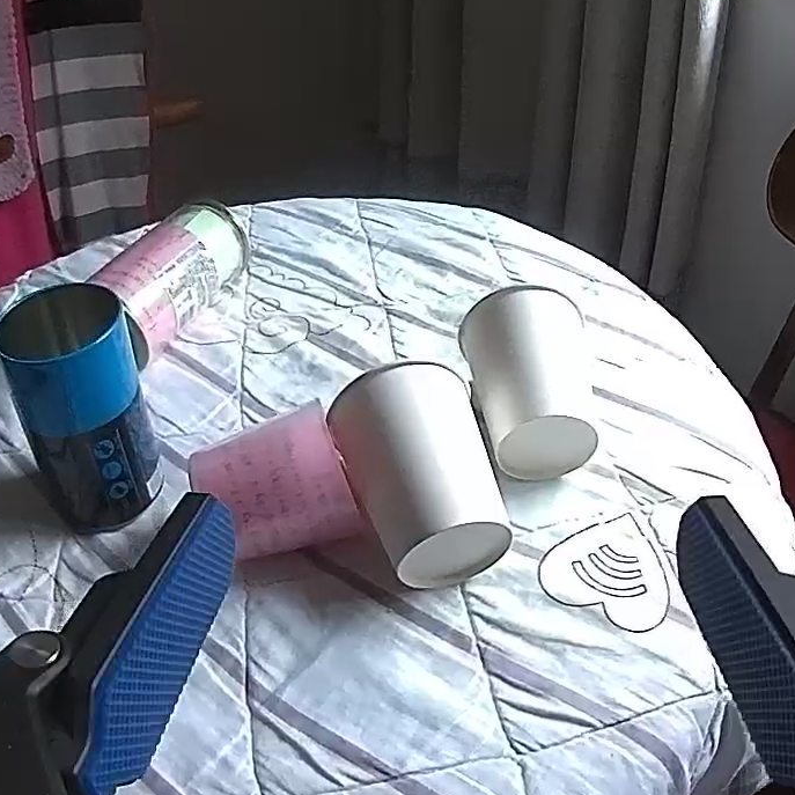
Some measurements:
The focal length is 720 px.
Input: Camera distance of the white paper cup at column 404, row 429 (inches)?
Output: 11.9 inches.
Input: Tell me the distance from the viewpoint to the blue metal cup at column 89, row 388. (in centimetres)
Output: 27.7 centimetres.
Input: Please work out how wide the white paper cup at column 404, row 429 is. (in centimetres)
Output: 5.8 centimetres.
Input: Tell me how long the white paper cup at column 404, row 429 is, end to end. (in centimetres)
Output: 10.1 centimetres.
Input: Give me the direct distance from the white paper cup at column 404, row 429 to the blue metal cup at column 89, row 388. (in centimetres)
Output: 13.8 centimetres.
